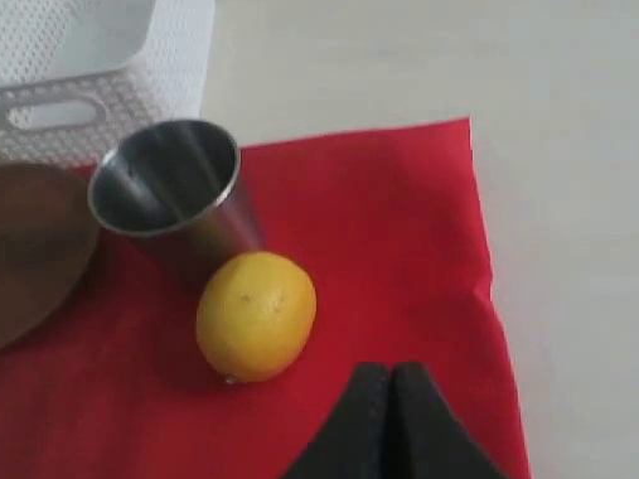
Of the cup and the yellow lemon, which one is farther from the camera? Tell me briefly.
The farther one is the cup.

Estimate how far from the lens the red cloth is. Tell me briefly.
That's 31.5cm.

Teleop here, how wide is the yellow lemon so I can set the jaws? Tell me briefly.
About 5.5cm across.

